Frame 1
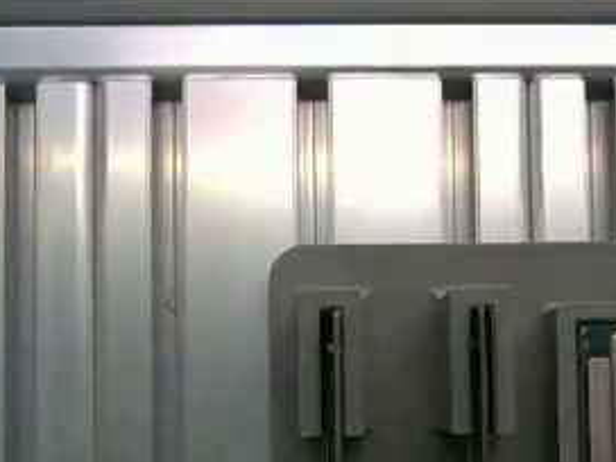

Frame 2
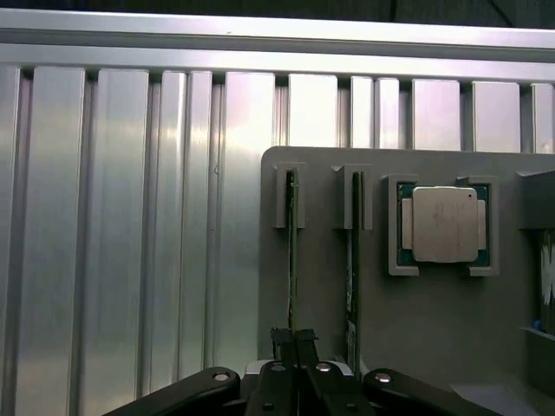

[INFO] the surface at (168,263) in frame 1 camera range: 25 cm
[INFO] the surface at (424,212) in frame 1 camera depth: 25 cm
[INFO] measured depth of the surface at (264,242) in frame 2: 20 cm
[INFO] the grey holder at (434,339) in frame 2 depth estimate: 20 cm
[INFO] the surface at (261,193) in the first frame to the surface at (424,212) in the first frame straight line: 4 cm
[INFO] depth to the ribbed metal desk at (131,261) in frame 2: 21 cm
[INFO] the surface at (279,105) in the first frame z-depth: 25 cm
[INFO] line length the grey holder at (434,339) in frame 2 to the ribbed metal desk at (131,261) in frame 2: 19 cm
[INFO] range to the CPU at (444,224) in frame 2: 19 cm
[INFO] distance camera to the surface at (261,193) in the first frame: 25 cm
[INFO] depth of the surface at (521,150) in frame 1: 25 cm
